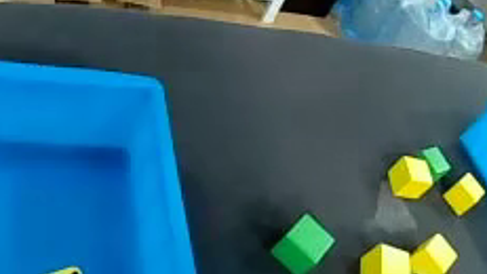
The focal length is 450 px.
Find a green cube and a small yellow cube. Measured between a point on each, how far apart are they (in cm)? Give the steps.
Green cube: pixel (304, 243), depth ≈ 30.5 cm
Small yellow cube: pixel (464, 194), depth ≈ 42.8 cm
Difference across the image ≈ 19.3 cm
Depth difference = 42.8 − 30.5 = 12.3 cm
Straight-line distance = √(difference across the image² + depth difference²) = √(19.3² + 12.3²) = 22.9 cm
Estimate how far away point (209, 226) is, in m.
0.317
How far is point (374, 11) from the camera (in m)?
1.865
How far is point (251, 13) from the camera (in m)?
1.872
